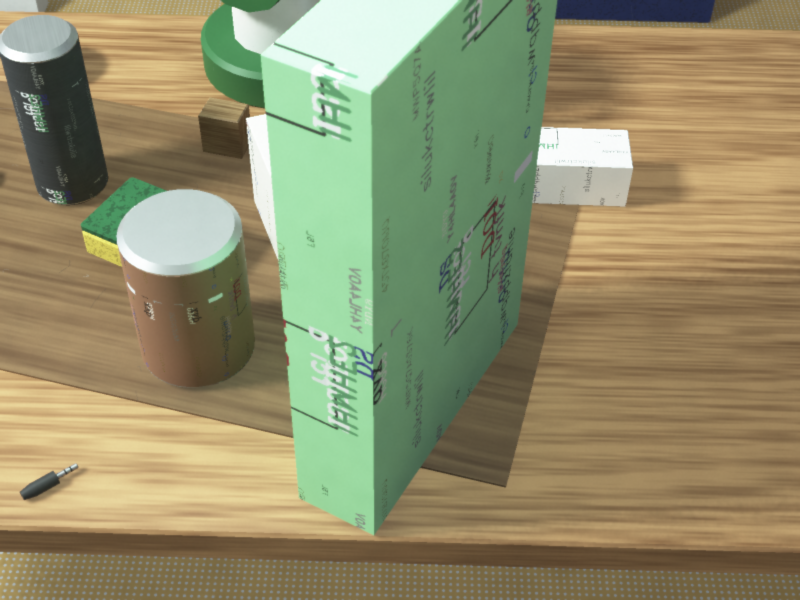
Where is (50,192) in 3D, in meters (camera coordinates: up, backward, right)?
(0.078, -0.877, -0.254)

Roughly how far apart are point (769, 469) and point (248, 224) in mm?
397

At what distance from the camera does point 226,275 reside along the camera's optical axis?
0.713 metres

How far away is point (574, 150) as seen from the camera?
88.0 cm

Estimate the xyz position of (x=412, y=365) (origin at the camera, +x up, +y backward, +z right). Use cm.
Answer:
(-3.5, -64.3, 0.7)

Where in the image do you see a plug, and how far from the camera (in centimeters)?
[45, 483], 71.3 centimeters

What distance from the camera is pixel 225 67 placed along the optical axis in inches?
37.74

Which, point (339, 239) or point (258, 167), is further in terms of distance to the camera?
point (258, 167)

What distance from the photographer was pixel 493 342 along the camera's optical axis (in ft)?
2.539

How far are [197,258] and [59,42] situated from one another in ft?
0.692

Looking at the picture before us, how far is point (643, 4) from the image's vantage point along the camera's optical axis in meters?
2.143

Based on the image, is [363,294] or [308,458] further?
[308,458]

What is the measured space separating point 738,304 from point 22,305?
49.0 centimetres

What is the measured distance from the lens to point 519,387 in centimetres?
77.6

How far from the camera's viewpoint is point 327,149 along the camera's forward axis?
50.3 cm

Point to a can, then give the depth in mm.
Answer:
(188, 286), 701 mm

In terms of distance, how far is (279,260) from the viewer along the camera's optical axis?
571 mm

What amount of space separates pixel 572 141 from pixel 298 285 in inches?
14.70
